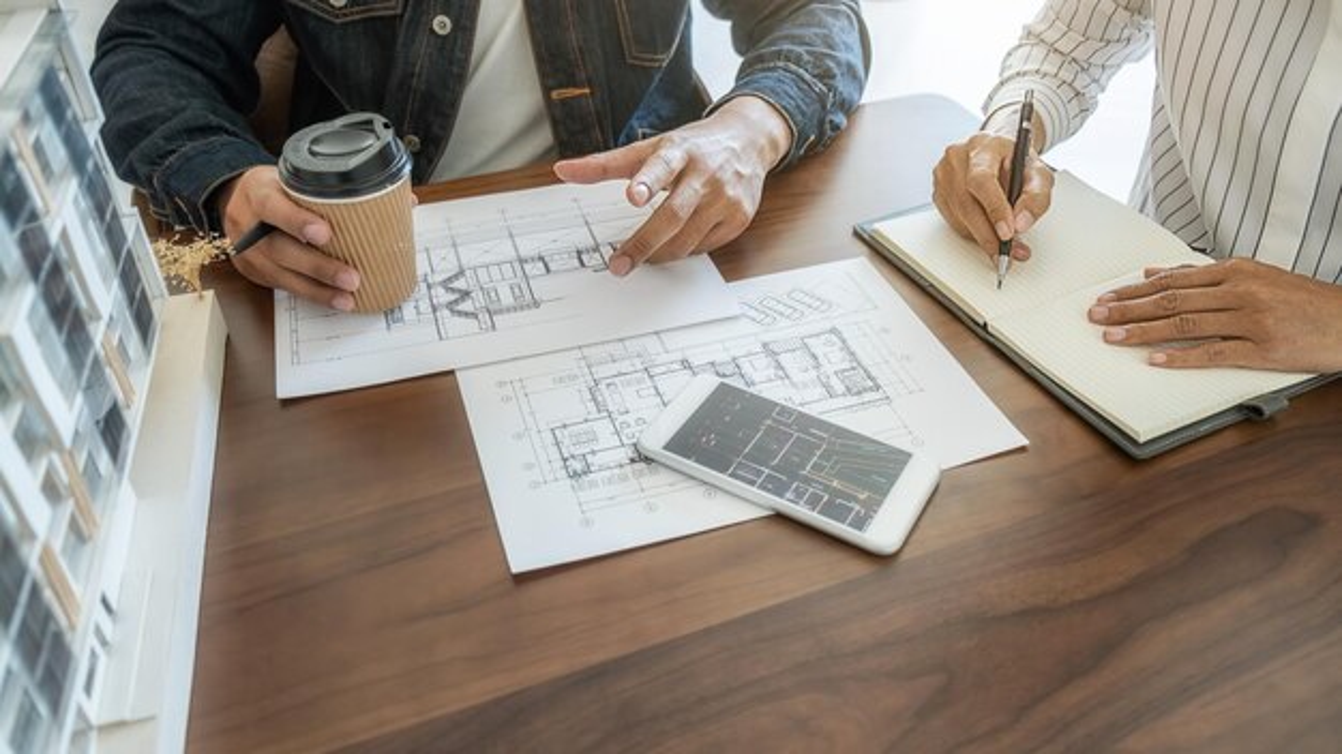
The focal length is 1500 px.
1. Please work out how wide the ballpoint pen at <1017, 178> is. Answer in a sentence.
The ballpoint pen at <1017, 178> is approximately 0.9 centimeters in width.
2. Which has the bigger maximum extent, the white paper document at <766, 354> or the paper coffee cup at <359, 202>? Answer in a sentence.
Measured along its longest side, the larger of the white paper document at <766, 354> and the paper coffee cup at <359, 202> is the white paper document.
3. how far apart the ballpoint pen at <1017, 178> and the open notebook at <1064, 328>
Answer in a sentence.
The vector from the ballpoint pen at <1017, 178> to the open notebook at <1064, 328> has a length of 11.6 centimeters.
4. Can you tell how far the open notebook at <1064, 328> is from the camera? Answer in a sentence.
From where the picture was taken, the open notebook at <1064, 328> is about 86.7 centimeters away.
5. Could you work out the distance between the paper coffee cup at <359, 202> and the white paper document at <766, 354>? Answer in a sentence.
As the crow flies, the paper coffee cup at <359, 202> to the white paper document at <766, 354> is 24.1 centimeters.
